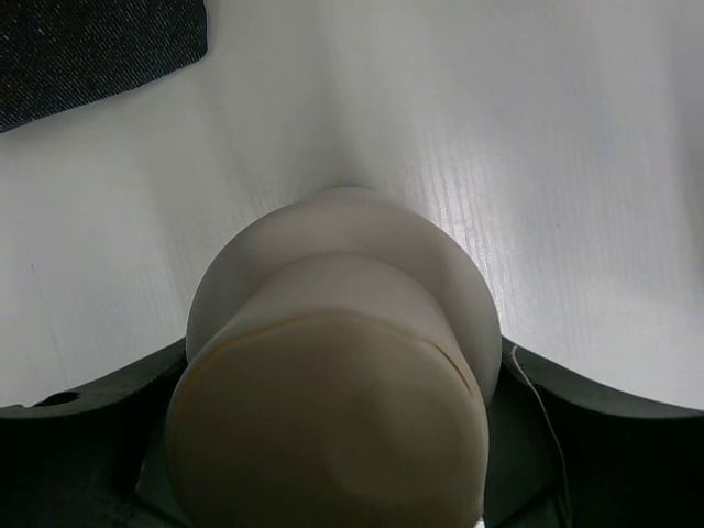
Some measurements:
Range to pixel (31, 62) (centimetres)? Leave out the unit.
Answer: 15.3
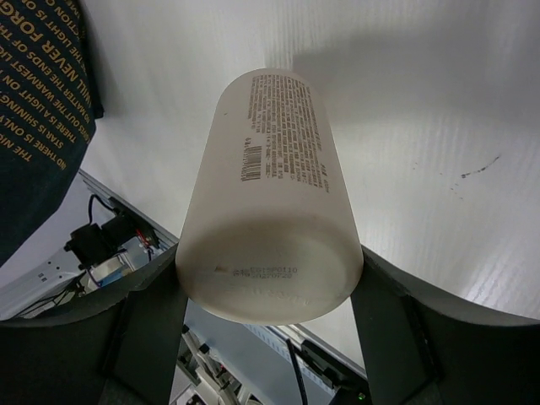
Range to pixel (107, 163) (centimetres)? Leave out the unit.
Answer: 67.4
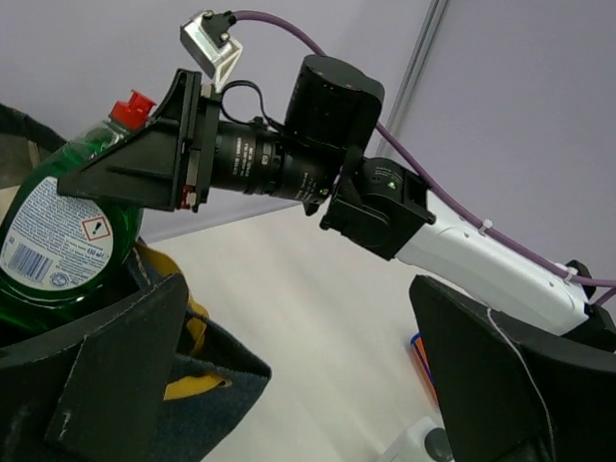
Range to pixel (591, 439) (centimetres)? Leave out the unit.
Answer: 6.0
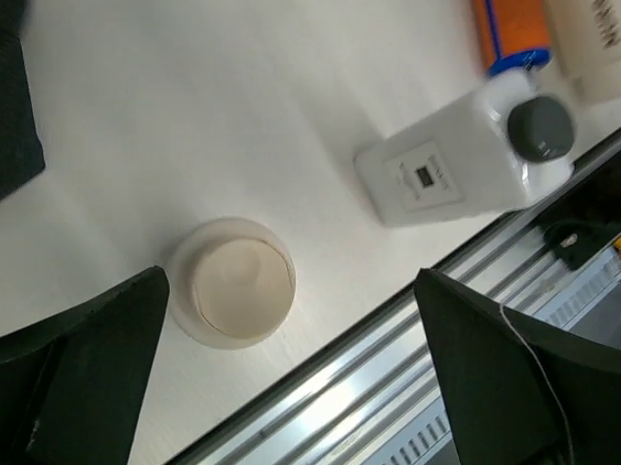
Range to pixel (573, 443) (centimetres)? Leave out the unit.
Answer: 6.9
